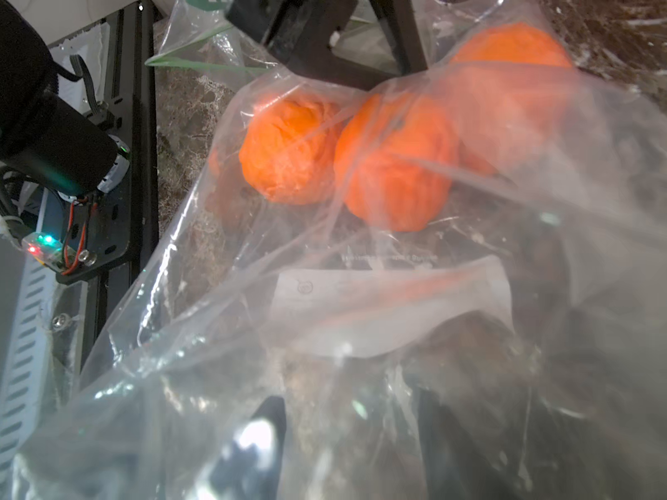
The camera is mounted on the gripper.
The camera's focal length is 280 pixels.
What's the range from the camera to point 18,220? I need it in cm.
roughly 26.7cm
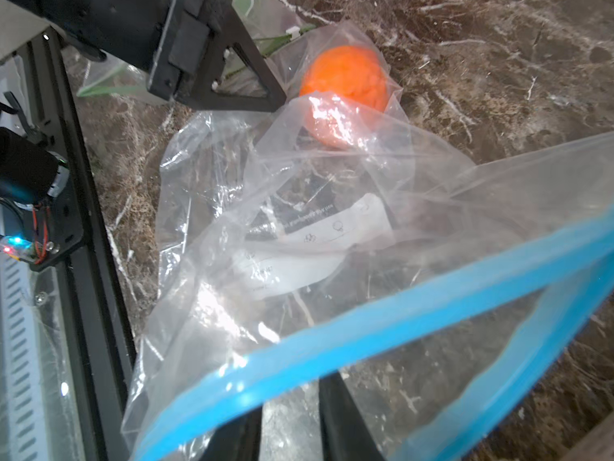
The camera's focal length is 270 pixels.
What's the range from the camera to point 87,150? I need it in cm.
roughly 32.6cm
